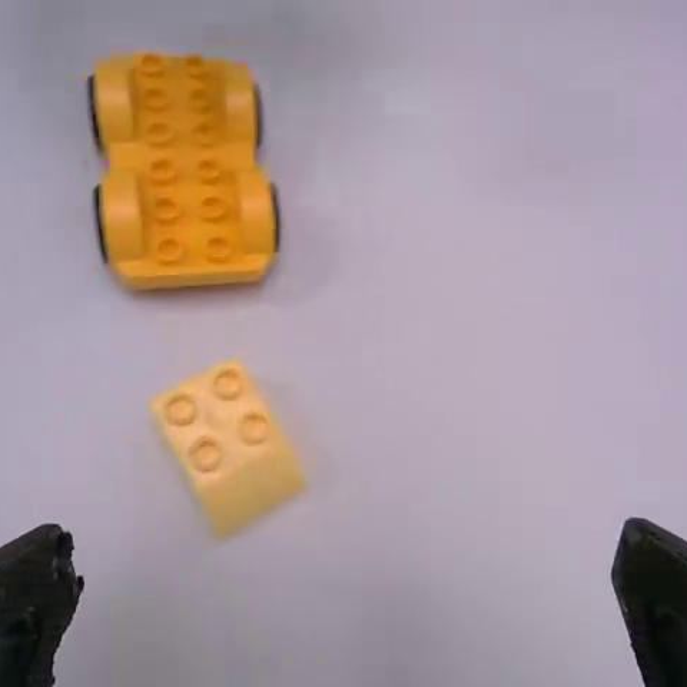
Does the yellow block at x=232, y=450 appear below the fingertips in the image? No.
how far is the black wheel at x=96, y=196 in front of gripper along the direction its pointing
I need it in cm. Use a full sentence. The forward distance from the fingertips along the gripper's pointing direction to the black wheel at x=96, y=196 is 11.4cm.
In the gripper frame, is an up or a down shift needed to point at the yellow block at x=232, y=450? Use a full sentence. For pointing at the yellow block at x=232, y=450, the required vertical shift in gripper coordinates is down.
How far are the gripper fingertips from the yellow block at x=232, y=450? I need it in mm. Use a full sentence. Right now, the yellow block at x=232, y=450 is 80mm from the gripper tips.
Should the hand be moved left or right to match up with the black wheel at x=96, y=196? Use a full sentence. Compared with the jaws, the black wheel at x=96, y=196 is off to the left.
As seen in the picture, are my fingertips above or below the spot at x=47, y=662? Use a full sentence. The fingertips appear above the spot at x=47, y=662 in the picture.
